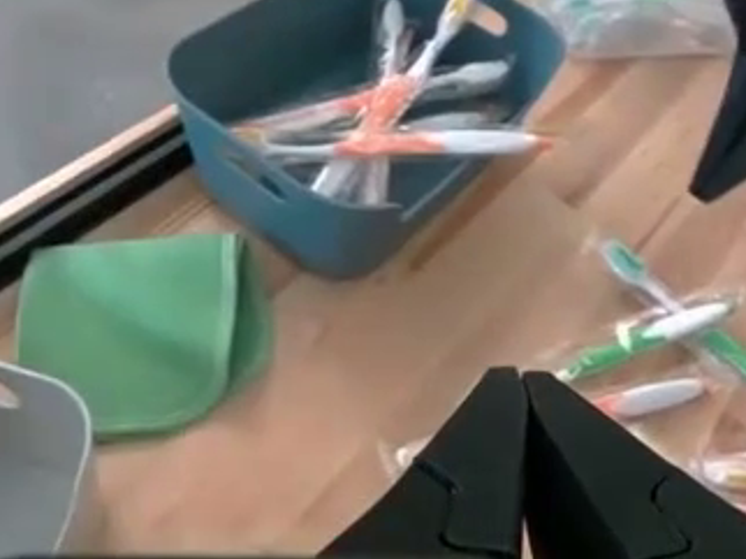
The green cloth is roughly 114 millimetres across.
The grey bin at (5, 504) appears at a camera distance of 294 millimetres.
Of the green cloth and the blue-grey bin at (283, 52), the more remote from the camera is the blue-grey bin.
Taking depth into account, the green cloth at (144, 311) and the blue-grey bin at (283, 52) are 175 millimetres apart.
